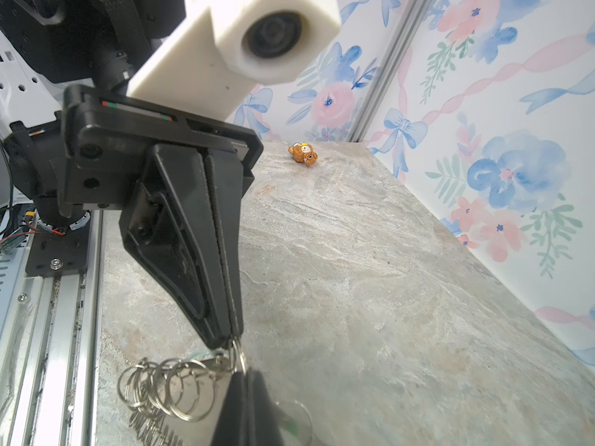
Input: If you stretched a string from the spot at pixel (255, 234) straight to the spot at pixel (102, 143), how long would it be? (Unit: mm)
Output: 394
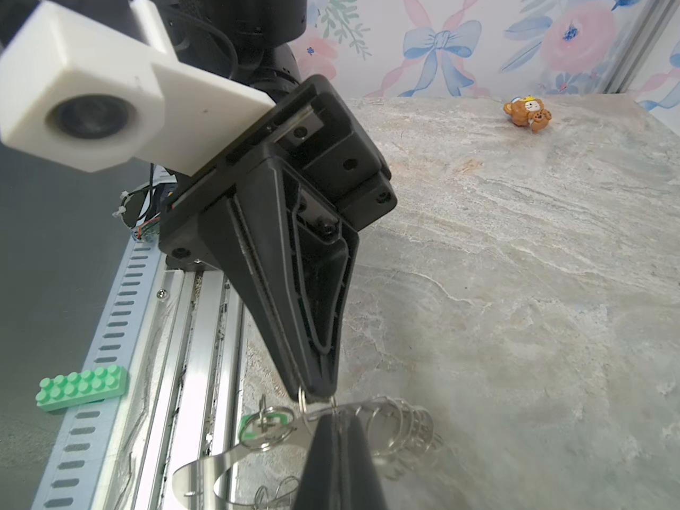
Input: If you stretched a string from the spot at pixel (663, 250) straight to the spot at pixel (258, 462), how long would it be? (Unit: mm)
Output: 515
